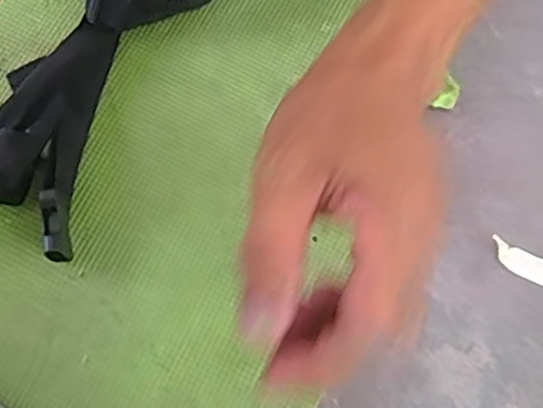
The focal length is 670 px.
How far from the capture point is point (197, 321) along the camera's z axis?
1.447 ft

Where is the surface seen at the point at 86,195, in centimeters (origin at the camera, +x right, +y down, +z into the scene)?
(-12.7, -0.6, 46.0)

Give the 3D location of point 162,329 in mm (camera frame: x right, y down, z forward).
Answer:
(-70, 79, 438)

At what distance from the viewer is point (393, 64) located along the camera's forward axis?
27.3 cm

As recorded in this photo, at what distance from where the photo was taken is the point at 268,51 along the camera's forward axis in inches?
19.40

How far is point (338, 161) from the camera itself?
0.25 metres

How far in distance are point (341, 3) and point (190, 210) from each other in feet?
0.65

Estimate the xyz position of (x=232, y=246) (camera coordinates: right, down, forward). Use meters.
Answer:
(-0.026, 0.027, 0.450)

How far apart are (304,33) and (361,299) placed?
0.985 ft

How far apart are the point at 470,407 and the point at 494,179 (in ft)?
0.52

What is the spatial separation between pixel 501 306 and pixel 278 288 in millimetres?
278

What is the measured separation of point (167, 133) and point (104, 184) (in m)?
0.06

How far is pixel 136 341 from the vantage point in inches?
17.17

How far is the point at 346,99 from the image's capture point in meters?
0.27

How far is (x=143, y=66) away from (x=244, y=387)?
0.765 feet

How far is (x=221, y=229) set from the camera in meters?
0.45

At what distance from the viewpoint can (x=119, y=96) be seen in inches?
18.78

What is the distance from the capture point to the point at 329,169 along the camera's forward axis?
0.26 meters
